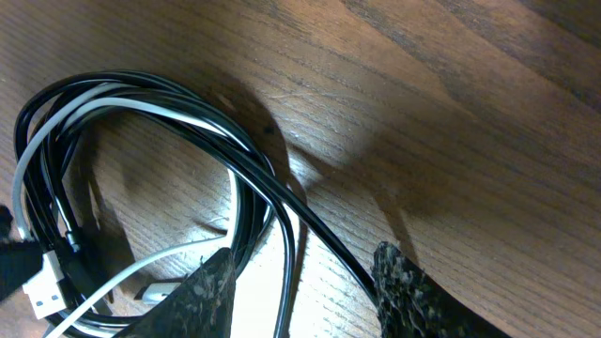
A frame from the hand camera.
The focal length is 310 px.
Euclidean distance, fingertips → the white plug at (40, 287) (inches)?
4.5 in
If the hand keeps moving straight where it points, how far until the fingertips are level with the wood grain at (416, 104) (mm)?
36 mm
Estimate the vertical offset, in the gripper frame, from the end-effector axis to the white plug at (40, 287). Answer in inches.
1.1 in down
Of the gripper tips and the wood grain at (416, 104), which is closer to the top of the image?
The wood grain at (416, 104)
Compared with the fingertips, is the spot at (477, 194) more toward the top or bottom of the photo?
Top
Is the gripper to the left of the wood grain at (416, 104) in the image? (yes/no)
Yes
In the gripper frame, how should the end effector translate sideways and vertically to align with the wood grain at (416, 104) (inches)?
1.7 in right; 1.8 in up
